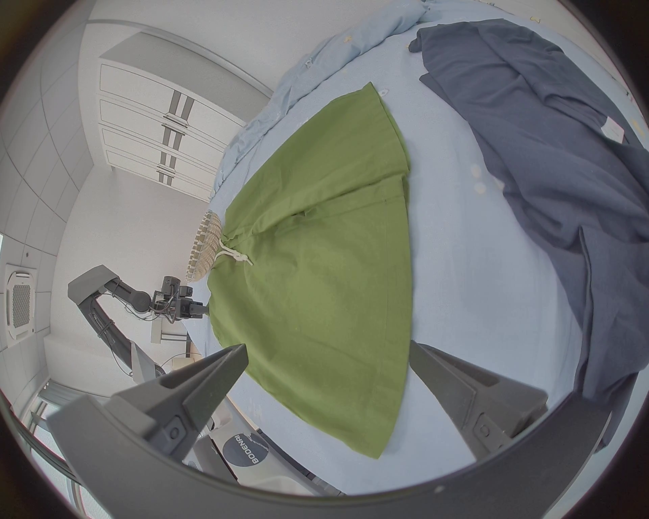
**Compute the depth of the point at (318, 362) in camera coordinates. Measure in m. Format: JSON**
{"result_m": 0.163}

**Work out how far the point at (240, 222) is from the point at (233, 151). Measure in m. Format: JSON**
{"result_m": 0.732}

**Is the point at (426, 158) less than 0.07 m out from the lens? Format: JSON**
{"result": false}

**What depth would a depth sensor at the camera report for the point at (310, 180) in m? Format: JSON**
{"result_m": 0.270}

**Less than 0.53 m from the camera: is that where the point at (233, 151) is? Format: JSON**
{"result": false}

